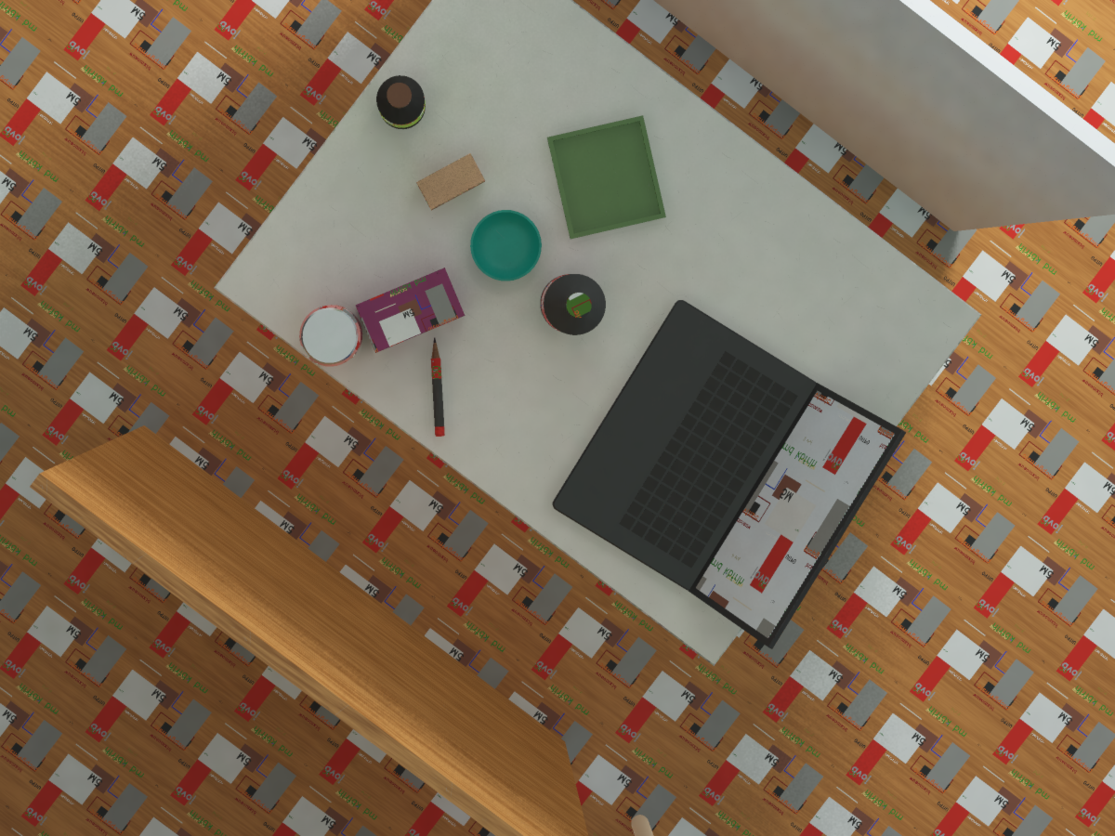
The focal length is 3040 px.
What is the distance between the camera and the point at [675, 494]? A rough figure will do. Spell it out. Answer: three hundred ninety-four centimetres
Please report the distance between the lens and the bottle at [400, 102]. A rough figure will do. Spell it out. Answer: three hundred sixty-nine centimetres
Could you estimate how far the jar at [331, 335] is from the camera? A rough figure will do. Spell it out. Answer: three hundred eighty-two centimetres
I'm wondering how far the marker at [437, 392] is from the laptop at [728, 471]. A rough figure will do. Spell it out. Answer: thirty-nine centimetres
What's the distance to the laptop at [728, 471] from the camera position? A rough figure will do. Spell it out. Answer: three hundred ninety-four centimetres
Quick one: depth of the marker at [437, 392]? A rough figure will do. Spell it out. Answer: three hundred ninety-two centimetres
